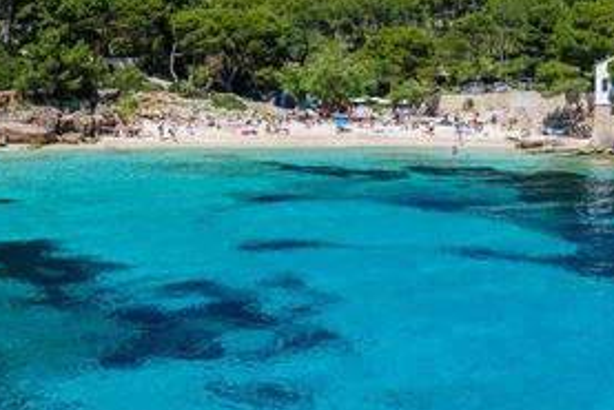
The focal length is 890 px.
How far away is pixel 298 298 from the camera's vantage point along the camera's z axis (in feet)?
71.7

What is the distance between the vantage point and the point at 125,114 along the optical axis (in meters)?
60.0

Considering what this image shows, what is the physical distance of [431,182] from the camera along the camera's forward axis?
41459 mm

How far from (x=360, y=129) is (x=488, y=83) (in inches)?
655

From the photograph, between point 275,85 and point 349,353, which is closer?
point 349,353

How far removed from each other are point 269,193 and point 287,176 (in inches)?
227

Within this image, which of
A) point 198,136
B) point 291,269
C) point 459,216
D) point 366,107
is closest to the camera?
point 291,269

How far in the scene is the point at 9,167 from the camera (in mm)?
45581

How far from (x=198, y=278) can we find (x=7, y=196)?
52.5ft

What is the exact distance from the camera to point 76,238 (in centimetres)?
2902

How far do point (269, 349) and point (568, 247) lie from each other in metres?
12.6

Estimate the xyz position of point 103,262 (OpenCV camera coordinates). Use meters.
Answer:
(-5.56, 1.55, 25.70)

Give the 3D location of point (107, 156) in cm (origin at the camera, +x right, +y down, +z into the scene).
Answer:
(-1093, -279, 5110)

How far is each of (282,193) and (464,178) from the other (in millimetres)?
9704

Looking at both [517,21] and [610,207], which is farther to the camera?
[517,21]

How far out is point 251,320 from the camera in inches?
788

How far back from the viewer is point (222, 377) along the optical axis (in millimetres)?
16468

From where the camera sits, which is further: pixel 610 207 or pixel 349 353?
pixel 610 207

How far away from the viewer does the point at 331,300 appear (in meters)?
21.6

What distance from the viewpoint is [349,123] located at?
6628cm

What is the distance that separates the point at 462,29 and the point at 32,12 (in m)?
32.7

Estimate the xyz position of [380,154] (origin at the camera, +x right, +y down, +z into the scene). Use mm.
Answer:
(4468, -3110, 53674)

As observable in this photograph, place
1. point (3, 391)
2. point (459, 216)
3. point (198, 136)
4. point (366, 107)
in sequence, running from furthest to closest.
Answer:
point (366, 107) > point (198, 136) > point (459, 216) > point (3, 391)
